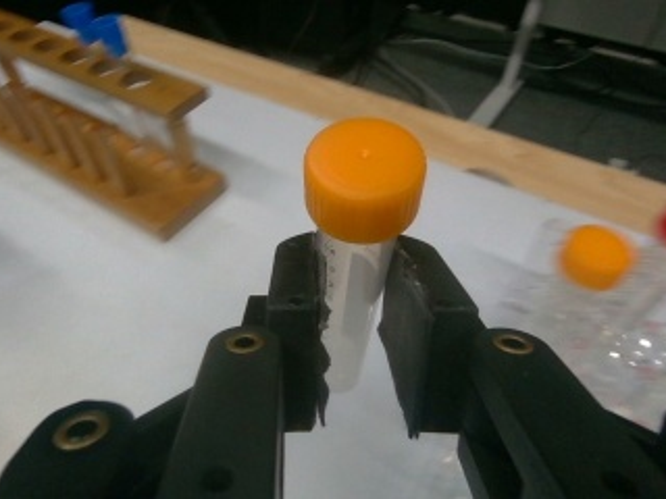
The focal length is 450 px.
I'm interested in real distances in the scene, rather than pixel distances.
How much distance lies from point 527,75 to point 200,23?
1165 mm

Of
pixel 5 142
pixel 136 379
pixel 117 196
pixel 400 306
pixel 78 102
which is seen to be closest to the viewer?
pixel 400 306

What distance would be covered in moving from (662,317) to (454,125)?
0.24 m

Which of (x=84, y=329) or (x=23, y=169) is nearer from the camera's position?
(x=84, y=329)

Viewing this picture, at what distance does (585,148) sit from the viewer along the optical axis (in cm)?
140.5

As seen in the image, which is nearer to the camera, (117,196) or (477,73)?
(117,196)

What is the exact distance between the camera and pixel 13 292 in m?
0.27

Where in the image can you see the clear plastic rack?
[637,333]

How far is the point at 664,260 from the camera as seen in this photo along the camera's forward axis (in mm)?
162

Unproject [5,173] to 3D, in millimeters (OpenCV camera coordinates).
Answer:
(-264, -61, 347)

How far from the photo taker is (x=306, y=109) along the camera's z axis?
0.46 m

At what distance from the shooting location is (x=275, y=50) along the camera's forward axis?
1.57 metres

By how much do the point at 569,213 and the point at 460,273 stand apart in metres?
0.11

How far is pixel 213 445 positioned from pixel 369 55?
1849 millimetres

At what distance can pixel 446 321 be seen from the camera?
7.5cm

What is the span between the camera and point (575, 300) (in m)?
0.16

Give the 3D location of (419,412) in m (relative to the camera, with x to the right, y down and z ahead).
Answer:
(0.016, 0.030, 0.083)

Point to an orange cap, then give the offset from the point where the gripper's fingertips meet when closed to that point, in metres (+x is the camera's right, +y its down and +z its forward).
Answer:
(363,179), offset (0.002, -0.018, -0.050)

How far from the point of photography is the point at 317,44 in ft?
5.11
